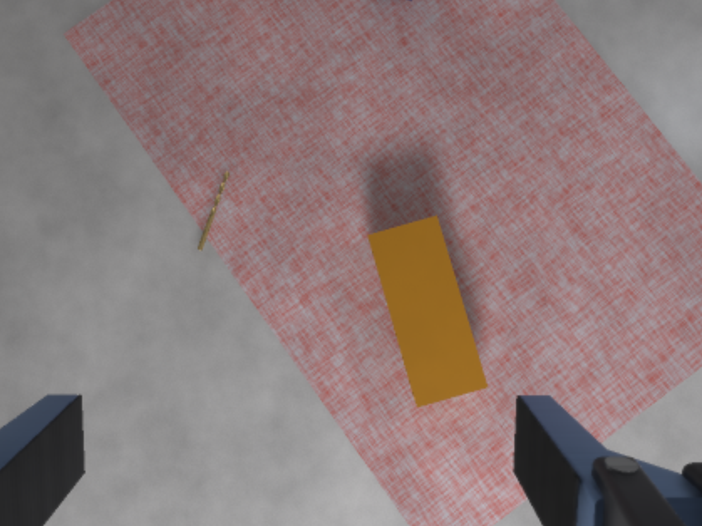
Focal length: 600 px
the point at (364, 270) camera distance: 39.8 cm
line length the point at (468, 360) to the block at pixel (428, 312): 3.8 cm
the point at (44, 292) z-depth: 40.5 cm
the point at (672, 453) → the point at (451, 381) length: 15.5 cm
